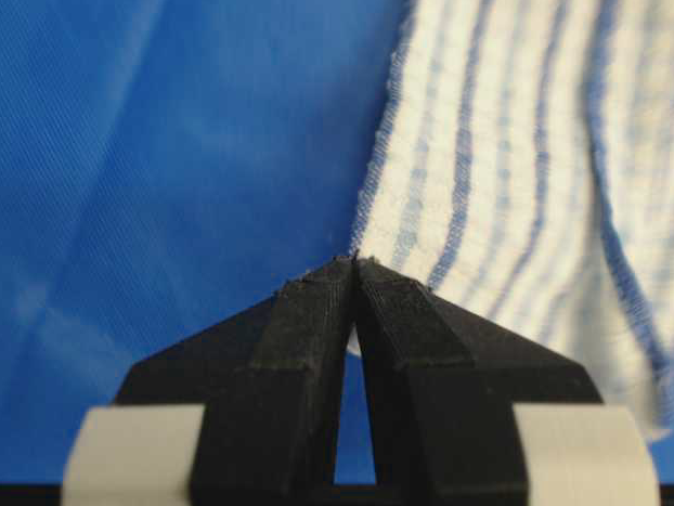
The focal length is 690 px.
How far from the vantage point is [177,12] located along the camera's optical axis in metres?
0.247

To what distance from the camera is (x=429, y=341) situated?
0.095 meters

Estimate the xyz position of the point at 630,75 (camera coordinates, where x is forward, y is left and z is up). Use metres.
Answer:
(0.252, -0.107, 0.065)

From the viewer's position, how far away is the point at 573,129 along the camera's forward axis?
0.250 meters

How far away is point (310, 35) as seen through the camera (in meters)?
0.249

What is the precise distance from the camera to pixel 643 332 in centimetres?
23.8

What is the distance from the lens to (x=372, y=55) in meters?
0.249

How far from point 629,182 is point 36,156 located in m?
0.209

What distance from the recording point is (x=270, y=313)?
105 millimetres

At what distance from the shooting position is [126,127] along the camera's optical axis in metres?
0.241

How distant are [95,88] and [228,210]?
0.210ft

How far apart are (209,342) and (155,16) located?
0.188m

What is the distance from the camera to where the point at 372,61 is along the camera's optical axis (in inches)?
9.81

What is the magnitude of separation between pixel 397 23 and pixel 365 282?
0.492ft

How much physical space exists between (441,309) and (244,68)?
0.535 feet

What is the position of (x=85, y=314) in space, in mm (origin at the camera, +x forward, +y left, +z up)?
(231, 85, -21)

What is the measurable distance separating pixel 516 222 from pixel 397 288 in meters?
0.132

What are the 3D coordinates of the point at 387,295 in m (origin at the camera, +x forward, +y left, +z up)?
(0.119, -0.009, -0.007)
